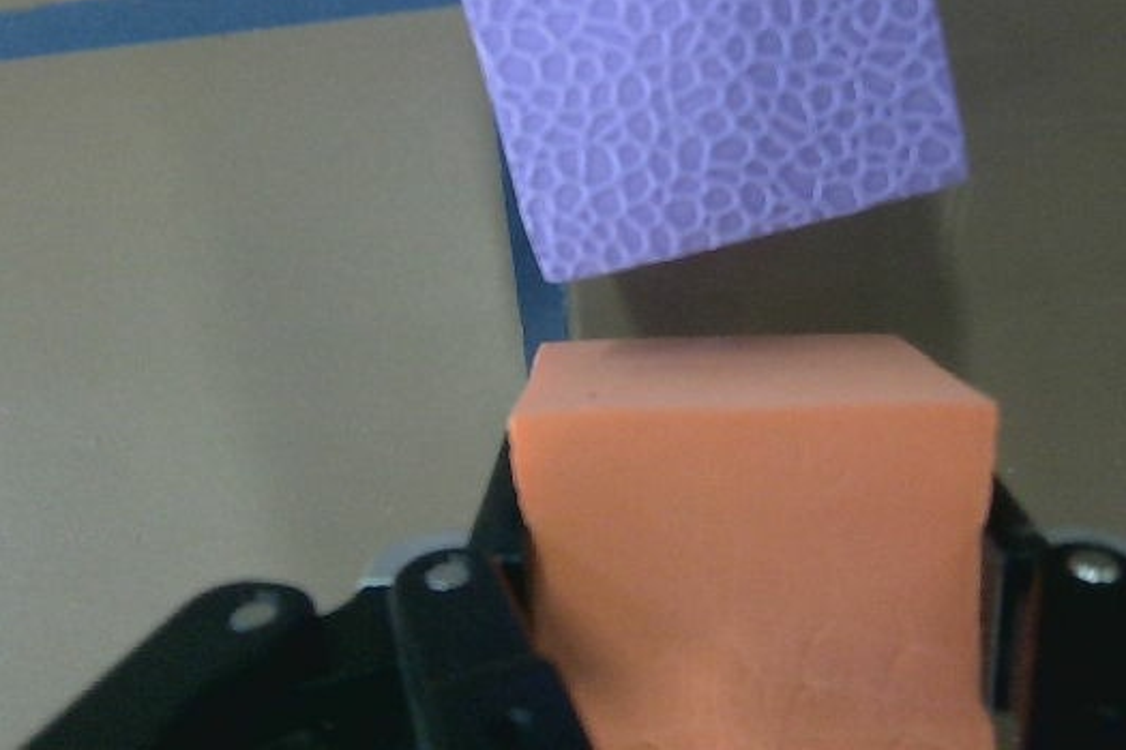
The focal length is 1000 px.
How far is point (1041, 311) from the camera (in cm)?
19.8
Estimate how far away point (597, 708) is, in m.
0.125
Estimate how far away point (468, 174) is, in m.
0.199
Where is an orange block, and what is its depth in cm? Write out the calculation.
Location: (756, 513)
Edges: (532, 542), (979, 542)
Size in pixels = 979 - 532 = 447 px
True size: about 5.5 cm
Distance = focal length * true size / size in pixels = 1000 * 5.5 / 447 = 12.3 cm
